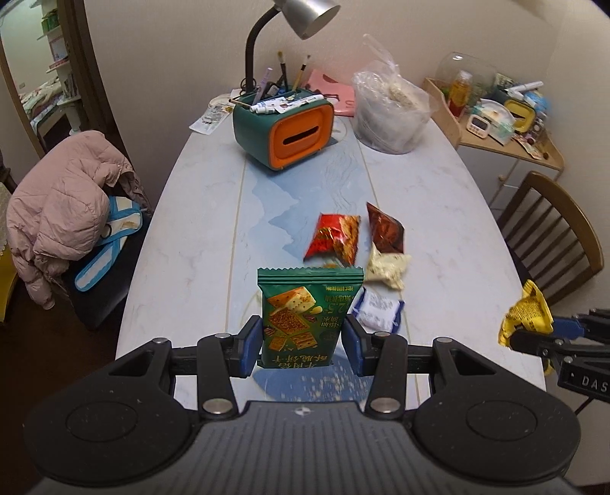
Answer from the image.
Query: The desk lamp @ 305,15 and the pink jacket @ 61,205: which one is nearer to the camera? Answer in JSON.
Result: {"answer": "desk lamp"}
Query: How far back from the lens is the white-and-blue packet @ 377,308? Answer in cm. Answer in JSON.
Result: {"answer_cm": 43.9}
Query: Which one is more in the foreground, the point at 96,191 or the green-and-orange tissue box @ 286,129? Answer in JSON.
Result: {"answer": "green-and-orange tissue box @ 286,129"}
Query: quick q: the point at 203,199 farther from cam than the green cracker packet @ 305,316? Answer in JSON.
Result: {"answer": true}
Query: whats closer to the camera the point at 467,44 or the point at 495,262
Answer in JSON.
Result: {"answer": "point at 495,262"}
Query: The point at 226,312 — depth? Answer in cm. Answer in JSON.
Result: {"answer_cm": 44.2}
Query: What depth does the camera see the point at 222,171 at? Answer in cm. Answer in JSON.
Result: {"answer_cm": 62.7}
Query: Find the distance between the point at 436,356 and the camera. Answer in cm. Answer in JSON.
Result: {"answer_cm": 8.5}
